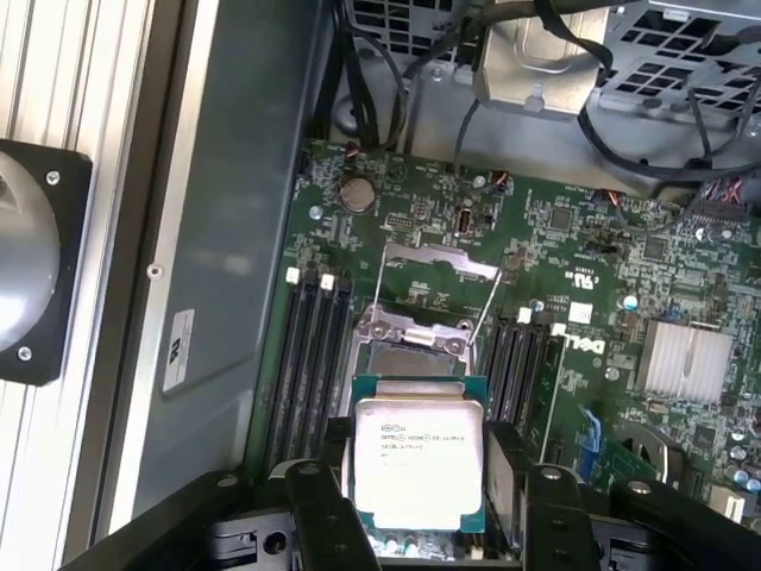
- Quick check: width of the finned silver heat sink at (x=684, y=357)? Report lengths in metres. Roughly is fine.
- 0.05 metres
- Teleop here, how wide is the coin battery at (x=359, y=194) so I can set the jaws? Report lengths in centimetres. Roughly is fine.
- 2 centimetres
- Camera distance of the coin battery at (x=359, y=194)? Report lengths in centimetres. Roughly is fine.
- 28 centimetres
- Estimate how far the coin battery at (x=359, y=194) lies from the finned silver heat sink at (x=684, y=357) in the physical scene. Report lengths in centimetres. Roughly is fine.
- 21 centimetres
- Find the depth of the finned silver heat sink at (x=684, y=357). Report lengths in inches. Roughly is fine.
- 11 inches
